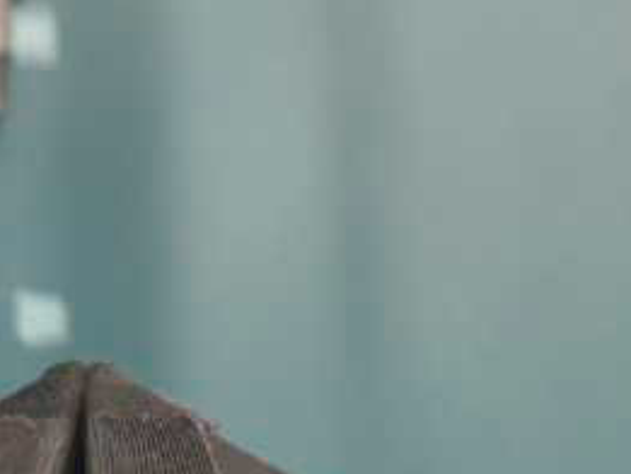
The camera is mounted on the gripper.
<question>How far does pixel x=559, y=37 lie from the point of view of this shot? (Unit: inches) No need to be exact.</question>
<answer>approx. 15 in</answer>
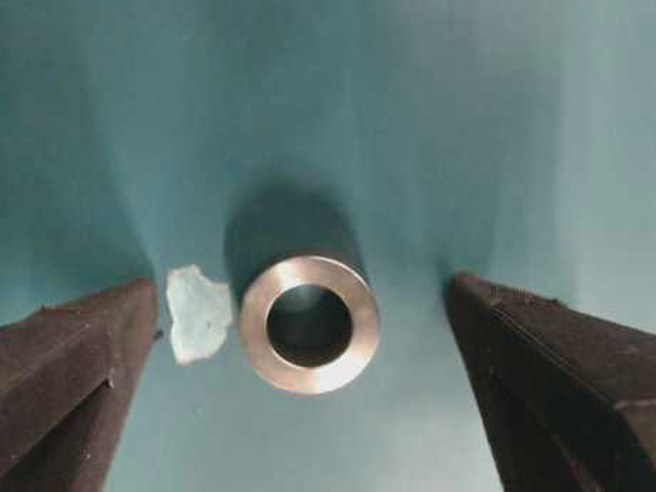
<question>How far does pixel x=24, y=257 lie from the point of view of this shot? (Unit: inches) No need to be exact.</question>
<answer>approx. 6 in</answer>
